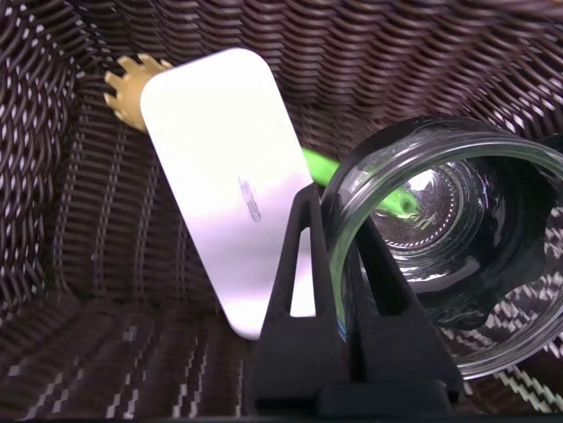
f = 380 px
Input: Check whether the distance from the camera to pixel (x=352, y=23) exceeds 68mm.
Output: Yes
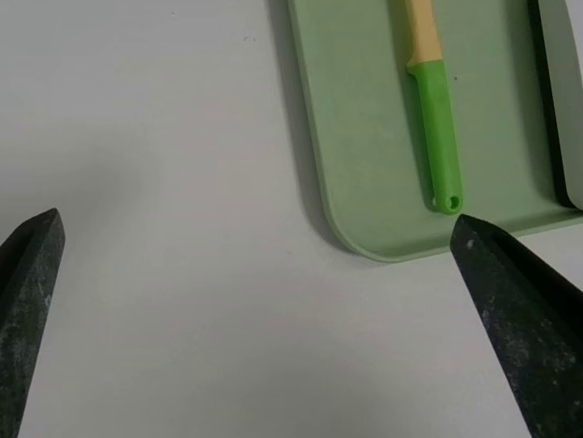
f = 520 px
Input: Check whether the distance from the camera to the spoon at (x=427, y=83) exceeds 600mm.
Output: No
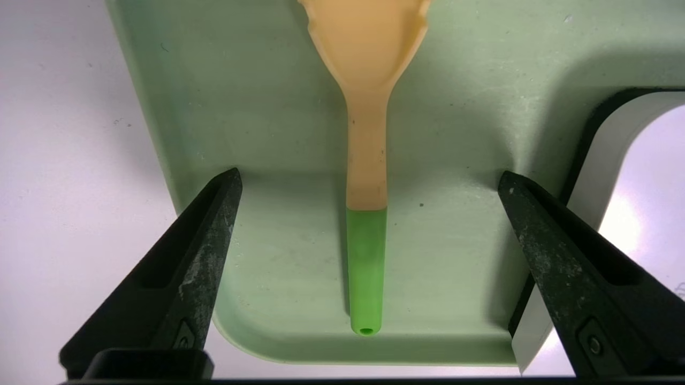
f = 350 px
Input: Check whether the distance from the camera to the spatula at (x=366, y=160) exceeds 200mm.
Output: No
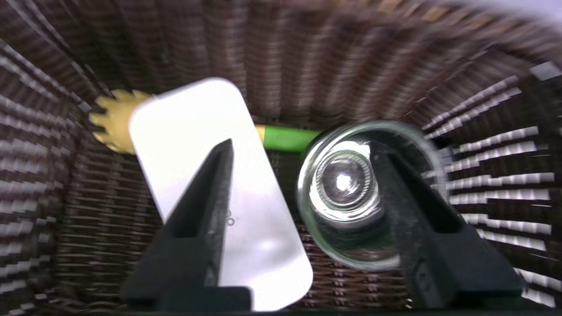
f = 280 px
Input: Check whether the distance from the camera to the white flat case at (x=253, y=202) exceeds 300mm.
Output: No
